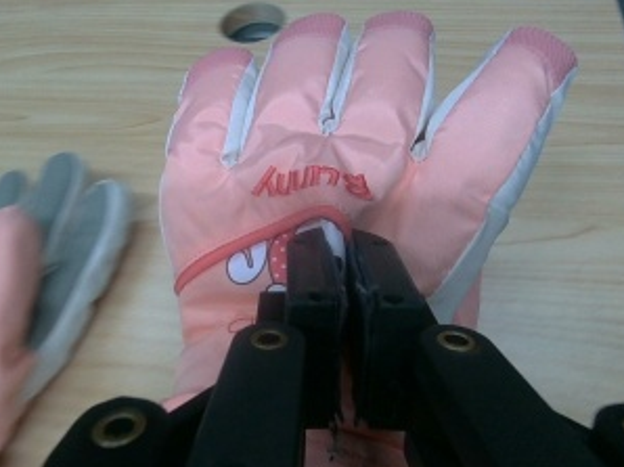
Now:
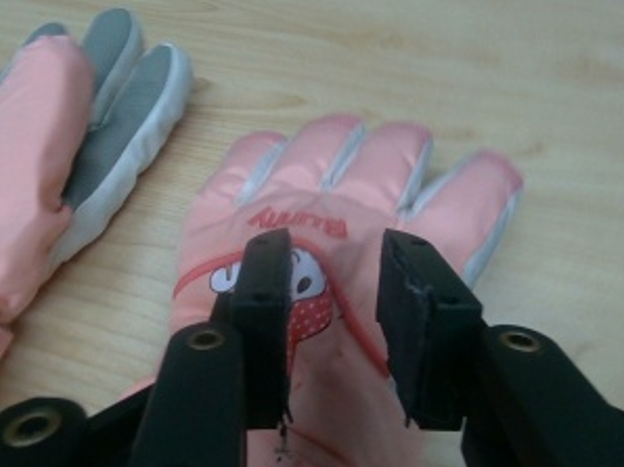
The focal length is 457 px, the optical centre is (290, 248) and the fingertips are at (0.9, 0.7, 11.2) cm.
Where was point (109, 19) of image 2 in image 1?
[56, 165]
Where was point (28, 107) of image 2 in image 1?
out of view
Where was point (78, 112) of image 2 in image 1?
[27, 271]
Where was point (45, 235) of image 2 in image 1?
[6, 389]
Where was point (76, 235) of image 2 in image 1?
[41, 371]
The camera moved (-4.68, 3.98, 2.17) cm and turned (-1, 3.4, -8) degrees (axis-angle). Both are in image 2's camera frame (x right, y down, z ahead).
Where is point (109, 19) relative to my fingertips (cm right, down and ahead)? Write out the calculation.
Match in image 1: (56, 165)
Lens distortion: small
Without the rotation = (56, 165) rotated by (1, -3.4, 8) degrees = (35, 119)
Disparity in y = 119 - 19 = 100 px
Pixels from centre = 119 - 248 = -129 px
Depth = (focal length · move down - pixels from centre · move ahead) / disparity = (457 · 3.98 - (-129) · 2.17) / 100 = (1818.86 - (-279.93)) / 100 = 2098.79 / 100 = 21.0 cm
Right of the camera = (x - centre x) · depth / focal length = (109 - 290) · 21.0 / 457 = -8.3 cm
Down from the camera = (y - centre y) · depth / focal length = (19 - 248) · 21.0 / 457 = -10.5 cm
From the fingertips = (right, down, depth) - fingertips = (-8.3, -10.5, 21.0) - (0.9, 0.7, 11.2) = (-9.2, -11.2, 9.8) cm
If I closed now, would that point be between the fingertips? no
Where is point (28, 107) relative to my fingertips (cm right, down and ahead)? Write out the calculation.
Match in image 1: out of view, so can't triangulate
Depth ≈ 15.4 cm
Right of the camera = (x - centre x) · depth / focal length = (28 - 290) · 15.4 / 457 = -8.8 cm
Down from the camera = (y - centre y) · depth / focal length = (107 - 248) · 15.4 / 457 = -4.8 cm
From the fingertips = (right, down, depth) - fingertips = (-8.8, -4.8, 15.4) - (0.9, 0.7, 11.2) = (-9.7, -5.5, 4.2) cm
If I closed now, would that point be between the fingertips? no
